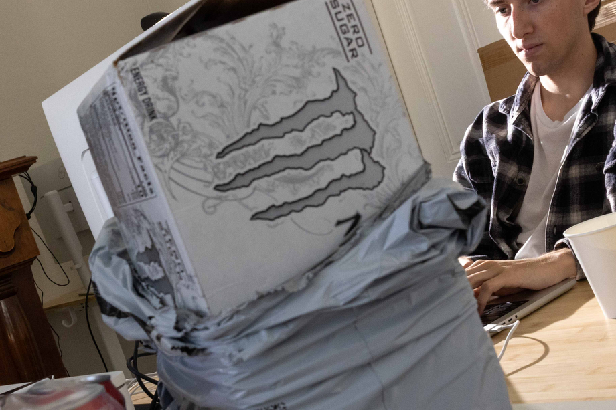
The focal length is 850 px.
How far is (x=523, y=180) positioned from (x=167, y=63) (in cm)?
150

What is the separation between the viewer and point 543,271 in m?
1.26

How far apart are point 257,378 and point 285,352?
0.02m

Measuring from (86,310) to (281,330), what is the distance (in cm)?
230

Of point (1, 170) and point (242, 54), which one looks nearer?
point (242, 54)

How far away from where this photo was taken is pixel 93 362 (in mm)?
2953

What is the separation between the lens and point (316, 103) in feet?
1.66

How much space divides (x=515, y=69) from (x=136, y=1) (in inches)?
64.3

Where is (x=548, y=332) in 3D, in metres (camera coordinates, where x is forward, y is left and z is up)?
(1.07, -0.29, -0.16)

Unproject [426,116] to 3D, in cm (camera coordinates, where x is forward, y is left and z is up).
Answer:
(287, -39, 29)

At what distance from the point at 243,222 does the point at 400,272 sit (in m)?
0.10

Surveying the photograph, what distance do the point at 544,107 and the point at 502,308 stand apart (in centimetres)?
72

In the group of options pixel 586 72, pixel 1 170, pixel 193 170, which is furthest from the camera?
pixel 1 170

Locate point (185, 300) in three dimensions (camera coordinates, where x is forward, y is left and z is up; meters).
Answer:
(0.48, 0.07, -0.06)

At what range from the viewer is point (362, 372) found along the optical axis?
19.4 inches

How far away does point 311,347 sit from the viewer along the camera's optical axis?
0.48 metres

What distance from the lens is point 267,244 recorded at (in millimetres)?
480

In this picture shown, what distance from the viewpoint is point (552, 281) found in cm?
128

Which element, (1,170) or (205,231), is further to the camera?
(1,170)

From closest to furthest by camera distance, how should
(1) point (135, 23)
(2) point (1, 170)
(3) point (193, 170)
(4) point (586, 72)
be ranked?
(3) point (193, 170) < (4) point (586, 72) < (2) point (1, 170) < (1) point (135, 23)

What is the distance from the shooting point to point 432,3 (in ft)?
9.24

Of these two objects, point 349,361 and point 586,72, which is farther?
point 586,72

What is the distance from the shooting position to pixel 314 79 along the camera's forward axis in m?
0.51
